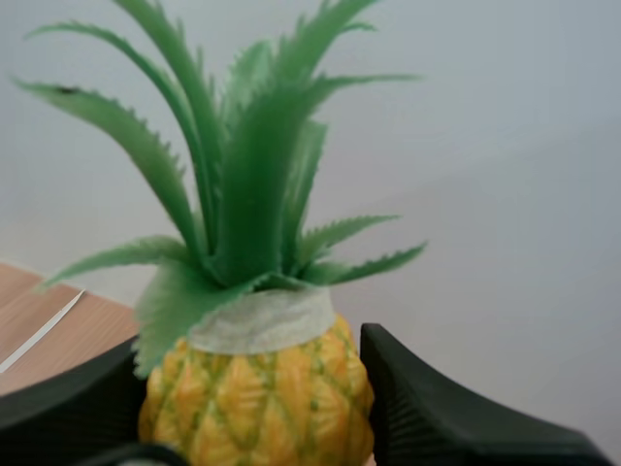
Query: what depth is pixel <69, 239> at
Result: approx. 46.6 cm
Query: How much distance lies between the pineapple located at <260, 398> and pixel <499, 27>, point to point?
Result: approx. 23.7 cm
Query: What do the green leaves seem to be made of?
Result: Plastic or a similar synthetic material
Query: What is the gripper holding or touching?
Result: It appears to be holding a toy pineapple between its dark fingers.
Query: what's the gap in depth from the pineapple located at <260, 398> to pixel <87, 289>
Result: approx. 44.8 cm
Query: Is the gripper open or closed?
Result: Partly open, around an object
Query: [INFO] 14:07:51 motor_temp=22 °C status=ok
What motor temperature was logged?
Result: The logged motor temperature was 22 °C.
